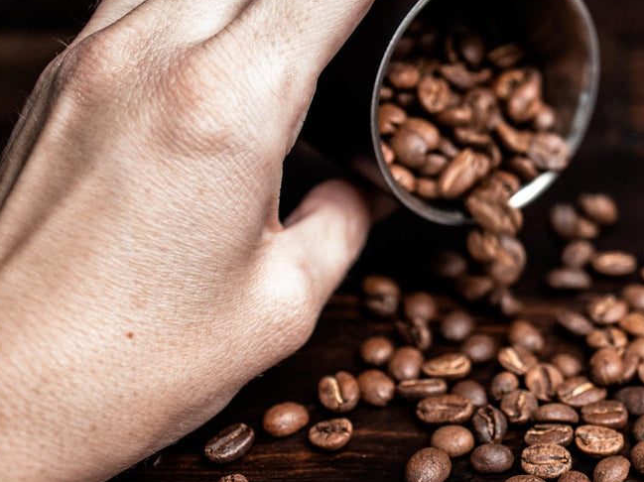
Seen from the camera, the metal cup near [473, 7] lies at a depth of 34 centimeters.
